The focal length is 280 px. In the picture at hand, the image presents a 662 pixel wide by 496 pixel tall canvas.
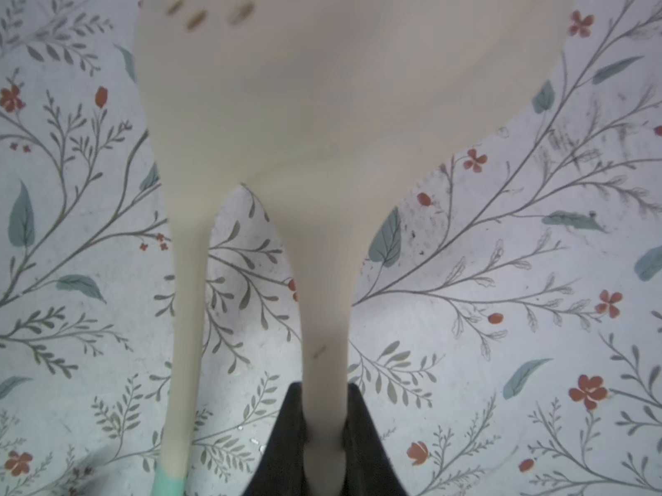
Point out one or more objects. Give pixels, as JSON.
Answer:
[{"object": "skimmer", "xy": [325, 301]}]

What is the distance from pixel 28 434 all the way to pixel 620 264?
34.4 centimetres

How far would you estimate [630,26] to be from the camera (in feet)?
0.509

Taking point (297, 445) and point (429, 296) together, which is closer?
point (297, 445)

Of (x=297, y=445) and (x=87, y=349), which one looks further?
(x=87, y=349)

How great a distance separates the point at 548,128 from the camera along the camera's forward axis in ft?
0.511

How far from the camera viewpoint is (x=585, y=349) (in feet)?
0.540

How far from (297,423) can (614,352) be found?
195 millimetres

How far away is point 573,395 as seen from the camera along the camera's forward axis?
166 mm

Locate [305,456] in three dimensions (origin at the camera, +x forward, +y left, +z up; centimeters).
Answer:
(7.4, 0.7, -5.2)

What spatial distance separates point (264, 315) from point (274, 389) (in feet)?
0.128

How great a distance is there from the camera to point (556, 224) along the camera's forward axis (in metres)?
0.159

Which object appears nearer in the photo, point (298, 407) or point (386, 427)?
point (298, 407)

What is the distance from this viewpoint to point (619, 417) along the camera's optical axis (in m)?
0.170

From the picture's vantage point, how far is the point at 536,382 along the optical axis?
0.164m

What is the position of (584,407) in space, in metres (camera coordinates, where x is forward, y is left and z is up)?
(0.168, -0.147, -0.086)

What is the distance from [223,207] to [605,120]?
8.52 inches

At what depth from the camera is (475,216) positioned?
0.515 feet
